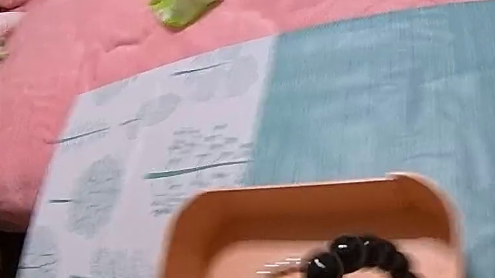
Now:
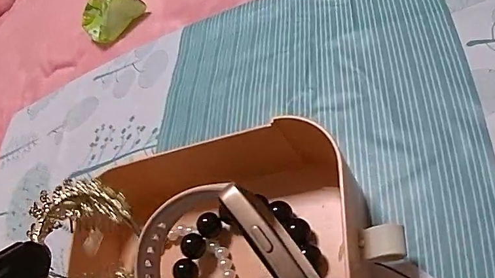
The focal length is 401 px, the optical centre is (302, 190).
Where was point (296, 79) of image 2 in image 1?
[398, 118]
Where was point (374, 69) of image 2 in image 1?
[474, 120]
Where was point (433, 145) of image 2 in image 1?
out of view
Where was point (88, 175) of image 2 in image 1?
[170, 183]
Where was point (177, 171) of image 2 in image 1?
[278, 204]
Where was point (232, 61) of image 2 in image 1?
[329, 85]
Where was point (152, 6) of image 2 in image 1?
out of view
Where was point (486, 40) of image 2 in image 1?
out of view
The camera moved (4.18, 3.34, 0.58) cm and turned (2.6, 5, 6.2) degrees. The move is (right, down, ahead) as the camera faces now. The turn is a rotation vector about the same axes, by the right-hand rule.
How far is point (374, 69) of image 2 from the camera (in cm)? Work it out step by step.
In image 1: (474, 120)
Lens distortion: too large to triangulate
Estimated depth ≈ 25.2 cm
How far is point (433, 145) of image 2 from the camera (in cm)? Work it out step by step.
In image 1: out of view, so can't triangulate
Estimated depth ≈ 21.7 cm
